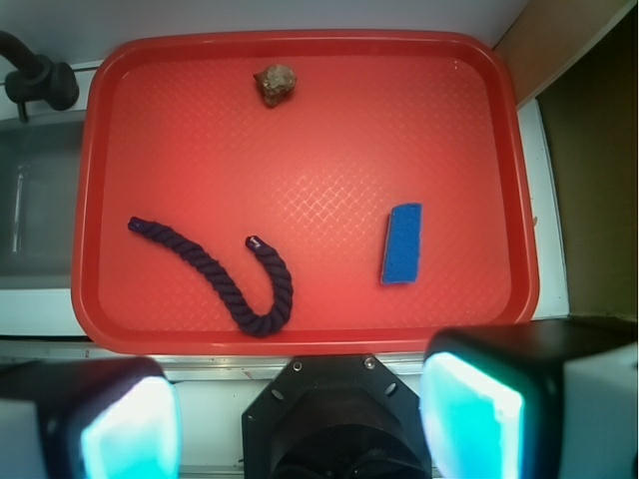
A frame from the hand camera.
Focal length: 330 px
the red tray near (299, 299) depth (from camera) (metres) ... 0.289
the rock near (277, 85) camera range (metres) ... 0.292
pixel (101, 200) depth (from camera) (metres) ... 0.299
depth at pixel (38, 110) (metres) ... 0.313
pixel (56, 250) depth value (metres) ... 0.298
